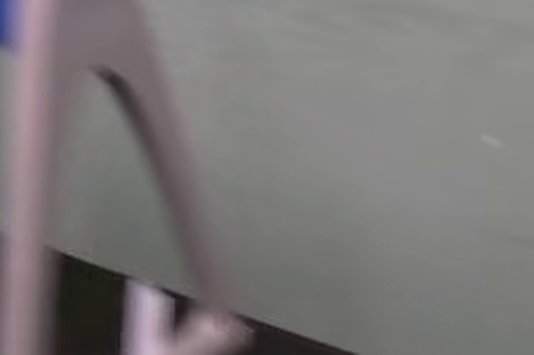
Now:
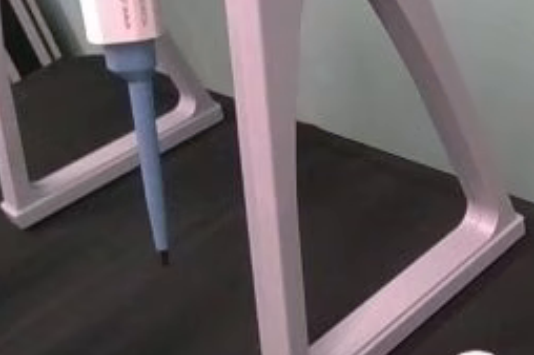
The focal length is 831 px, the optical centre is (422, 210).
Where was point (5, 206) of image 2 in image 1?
out of view
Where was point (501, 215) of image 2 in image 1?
[232, 326]
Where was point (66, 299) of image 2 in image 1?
out of view
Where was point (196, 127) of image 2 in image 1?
out of view
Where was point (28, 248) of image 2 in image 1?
out of view
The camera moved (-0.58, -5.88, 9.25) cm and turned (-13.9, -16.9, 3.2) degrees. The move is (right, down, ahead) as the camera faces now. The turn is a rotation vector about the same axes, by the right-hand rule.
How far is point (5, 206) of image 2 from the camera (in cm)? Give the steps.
Match in image 1: out of view, so can't triangulate
Depth by eye: about 54.4 cm
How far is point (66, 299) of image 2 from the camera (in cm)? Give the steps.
Match in image 1: out of view, so can't triangulate
Depth by eye: about 47.3 cm
